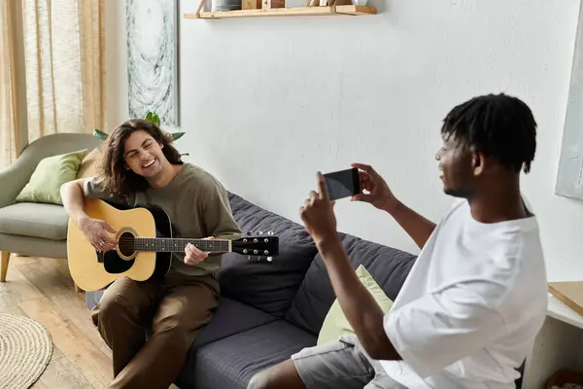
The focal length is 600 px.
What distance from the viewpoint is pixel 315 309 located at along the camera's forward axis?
2.18m

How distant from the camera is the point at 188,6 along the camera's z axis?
335cm

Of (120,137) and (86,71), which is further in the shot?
(86,71)

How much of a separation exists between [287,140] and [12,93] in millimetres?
2150

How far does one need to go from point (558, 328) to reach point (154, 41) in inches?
114

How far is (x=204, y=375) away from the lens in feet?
6.52

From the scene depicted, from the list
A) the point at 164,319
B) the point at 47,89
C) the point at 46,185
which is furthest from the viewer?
the point at 47,89

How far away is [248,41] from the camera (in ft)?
9.66

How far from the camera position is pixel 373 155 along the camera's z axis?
7.80 feet

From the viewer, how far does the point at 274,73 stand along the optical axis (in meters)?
2.81

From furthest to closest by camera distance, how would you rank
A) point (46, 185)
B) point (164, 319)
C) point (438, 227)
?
1. point (46, 185)
2. point (164, 319)
3. point (438, 227)

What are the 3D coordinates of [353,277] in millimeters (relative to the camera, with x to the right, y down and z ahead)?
(125, 169, 1229)

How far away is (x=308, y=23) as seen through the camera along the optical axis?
2596 millimetres

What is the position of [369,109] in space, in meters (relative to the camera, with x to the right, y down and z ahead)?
(0.31, -0.33, 2.38)

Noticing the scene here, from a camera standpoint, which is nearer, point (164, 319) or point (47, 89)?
point (164, 319)

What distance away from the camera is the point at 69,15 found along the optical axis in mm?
4086

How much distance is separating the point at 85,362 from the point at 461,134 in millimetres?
2058

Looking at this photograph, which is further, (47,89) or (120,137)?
(47,89)

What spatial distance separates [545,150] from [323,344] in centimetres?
89

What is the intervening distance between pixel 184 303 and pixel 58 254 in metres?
1.39

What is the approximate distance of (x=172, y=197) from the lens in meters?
2.32

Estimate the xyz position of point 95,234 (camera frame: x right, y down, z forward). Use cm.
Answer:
(-75, 15, 232)

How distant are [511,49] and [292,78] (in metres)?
1.07
